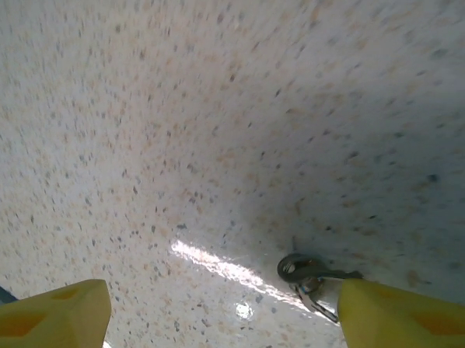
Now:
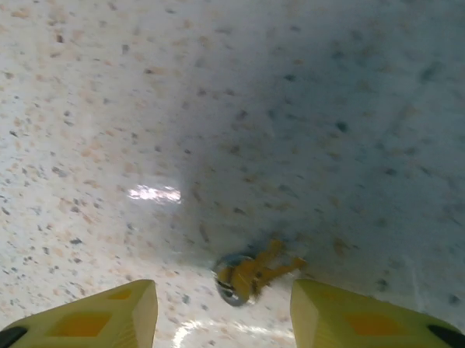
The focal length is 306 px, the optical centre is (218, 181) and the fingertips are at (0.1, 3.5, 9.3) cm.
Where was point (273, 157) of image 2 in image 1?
[371, 191]
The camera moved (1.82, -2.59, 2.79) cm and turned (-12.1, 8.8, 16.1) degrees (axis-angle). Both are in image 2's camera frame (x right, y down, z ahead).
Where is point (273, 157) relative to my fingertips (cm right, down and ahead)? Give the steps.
Same point in image 1: (371, 191)
Lens distortion: small
Corrected for the turn = (371, 191) rotated by (12.1, -8.8, -16.1) degrees = (308, 92)
Disparity in y = 92 - 157 = -65 px
Pixels from centre = 92 - 181 = -89 px
Depth = (focal length * move down - pixels from centre * move ahead) / disparity = (306 * (-2.59) - (-89) * 2.79) / (-65) = (-792.54 - (-248.31)) / (-65) = -544.23 / (-65) = 8.4 cm
Right of the camera = (x - centre x) * depth / focal length = (273 - 218) * 8.4 / 306 = 1.5 cm
Down from the camera = (y - centre y) * depth / focal length = (157 - 181) * 8.4 / 306 = -0.7 cm
Offset = (right, down, depth) - fingertips = (1.5, -0.7, 8.4) - (0.1, 3.5, 9.3) = (1.4, -4.2, -0.9) cm
Between the fingers? no
